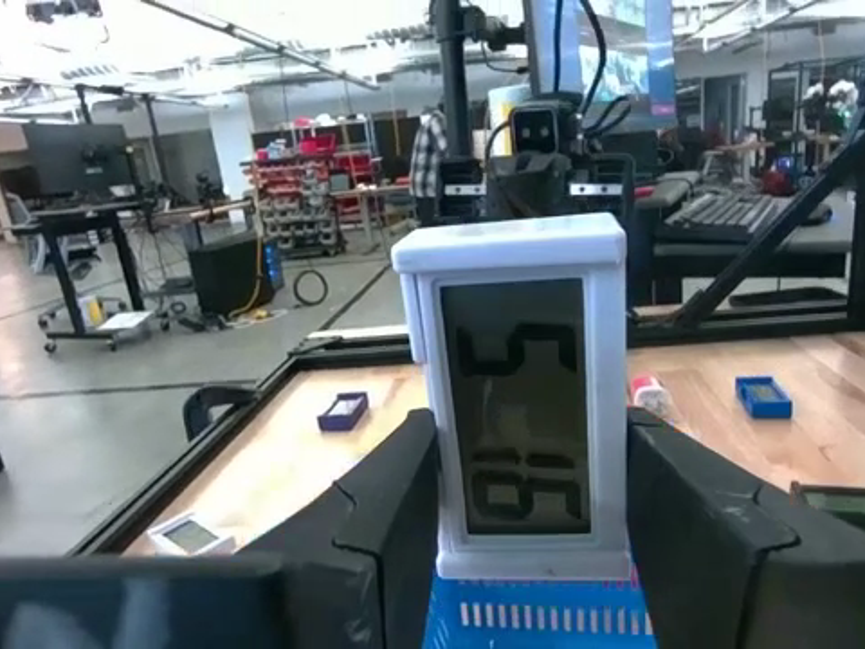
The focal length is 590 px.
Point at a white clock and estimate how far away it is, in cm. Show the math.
Position in the image: (510, 282)
Endpoints: (430, 398), (624, 395)
Size in the image = √((624 - 430)² + (398 - 395)²) = 194 px
True size ≈ 3.2 cm
Distance from the camera = focal length × true size / size in the image = 590 × 3.2 / 194 = 9.7 cm
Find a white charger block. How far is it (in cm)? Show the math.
Position in the image: (186, 538)
Endpoints: (148, 536), (226, 532)
Size in the image = √((226 - 148)² + (536 - 532)²) = 78 px
True size ≈ 5.9 cm
Distance from the camera = focal length × true size / size in the image = 590 × 5.9 / 78 = 44.6 cm
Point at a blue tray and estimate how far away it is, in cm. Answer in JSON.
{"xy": [485, 613], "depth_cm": 31.4}
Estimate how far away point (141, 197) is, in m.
3.494
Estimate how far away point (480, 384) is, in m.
0.097
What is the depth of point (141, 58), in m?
4.550
